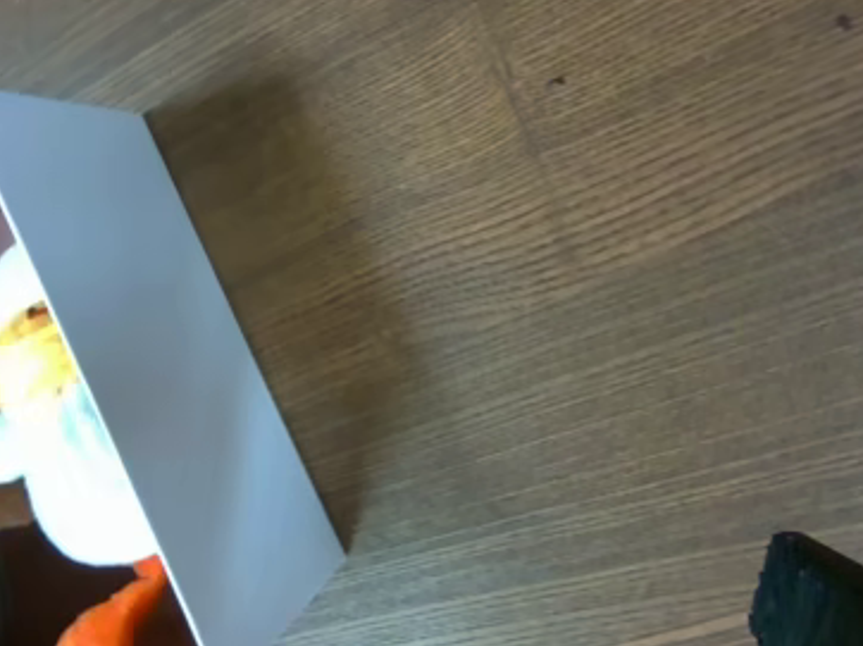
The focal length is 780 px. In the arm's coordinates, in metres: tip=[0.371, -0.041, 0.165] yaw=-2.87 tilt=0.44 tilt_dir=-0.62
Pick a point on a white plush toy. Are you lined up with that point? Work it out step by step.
White plush toy: pixel (44, 442)
Spot straight below the gripper: (545, 332)
Error right in the image ~ -0.149 m
Error up in the image ~ -0.032 m
Image right, in the arm's axes = (cos(yaw), sin(yaw)) = (cos(-2.87), sin(-2.87)) = (-0.963, -0.268)
Image up, in the arm's axes = (-sin(yaw), cos(yaw)) = (0.268, -0.963)
Move = error right * image right + error up * image up = -0.149 * (-0.963, -0.268) + (-0.032) * (0.268, -0.963) = (0.135, 0.071) m
Goal = tip + move = (0.371, -0.041) + (0.135, 0.071) = (0.506, 0.030) m
Length of the move = sqrt(0.135**2 + 0.071**2) = 0.153 m
Lined up (within 0.02 m)? 0.153 >= 0.02, so no
